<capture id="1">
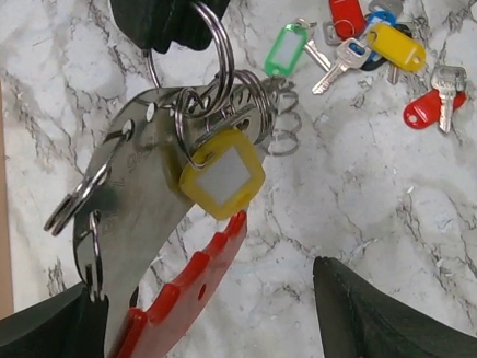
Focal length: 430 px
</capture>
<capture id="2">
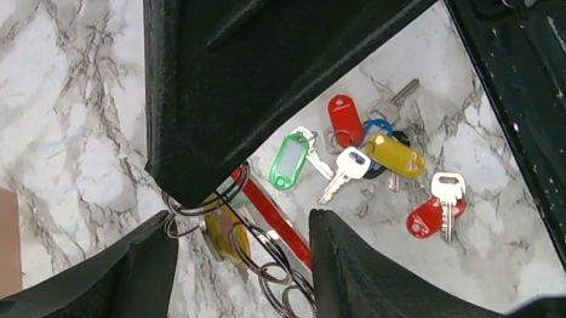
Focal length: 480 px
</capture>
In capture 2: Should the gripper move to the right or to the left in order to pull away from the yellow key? Left.
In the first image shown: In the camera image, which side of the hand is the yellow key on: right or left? Right.
